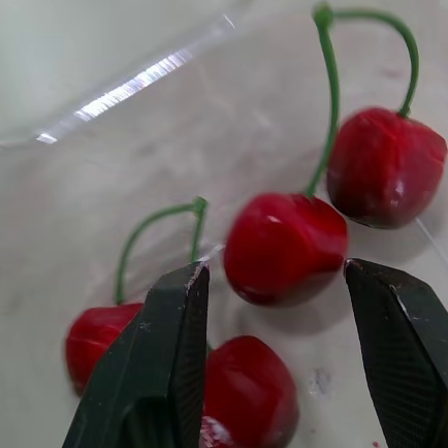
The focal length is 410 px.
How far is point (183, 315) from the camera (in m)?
0.071
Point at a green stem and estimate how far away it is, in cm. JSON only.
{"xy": [198, 206], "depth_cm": 12.1}
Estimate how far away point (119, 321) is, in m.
0.102
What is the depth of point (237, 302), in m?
0.114
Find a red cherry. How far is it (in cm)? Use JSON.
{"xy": [387, 160], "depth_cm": 9.7}
